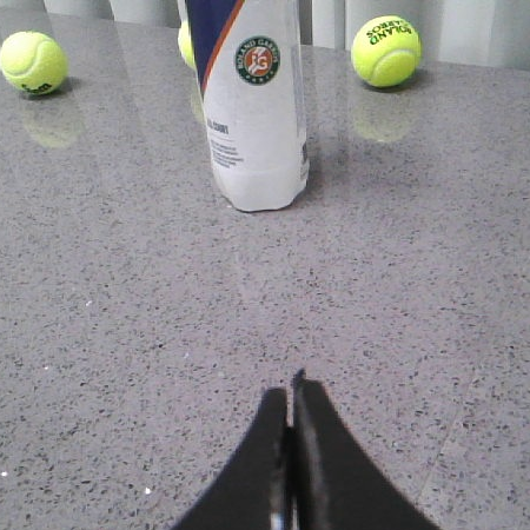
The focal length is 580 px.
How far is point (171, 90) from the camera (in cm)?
64.5
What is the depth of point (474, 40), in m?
0.625
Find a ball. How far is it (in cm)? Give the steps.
Location: (385, 52)
Endpoints: (352, 59), (420, 43)
Size in pixels = √((420 − 352)² + (59 − 43)²) = 70 px
True size ≈ 6.6 cm
Depth = focal length × true size / size in pixels = 580 × 6.6 / 70 = 54.7 cm
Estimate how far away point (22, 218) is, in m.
0.460
